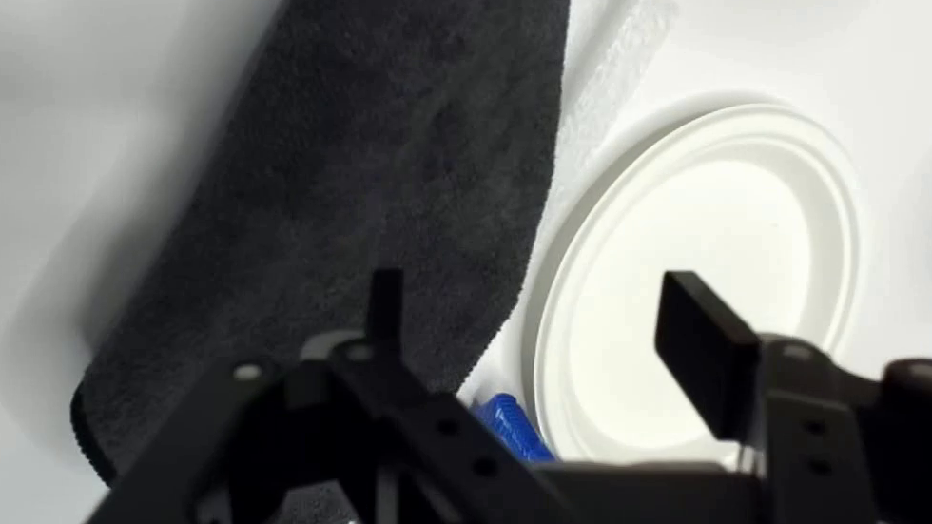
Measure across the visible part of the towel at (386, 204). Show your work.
Actual span ≈ 13.7 cm
Endpoints: (226, 122), (524, 275)
Span in the image = √((524 - 226)² + (275 - 122)²) = 335 px
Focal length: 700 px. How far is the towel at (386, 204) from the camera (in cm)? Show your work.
Distance = focal length × actual span / span in the image = 700 × 13.7 / 335 = 28.6 cm
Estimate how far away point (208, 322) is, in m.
0.247
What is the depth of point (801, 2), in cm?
35.0
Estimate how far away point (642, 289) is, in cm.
35.5
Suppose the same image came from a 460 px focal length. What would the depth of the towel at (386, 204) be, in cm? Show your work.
Distance = focal length × actual span / span in the image = 460 × 13.7 / 335 = 18.8 cm
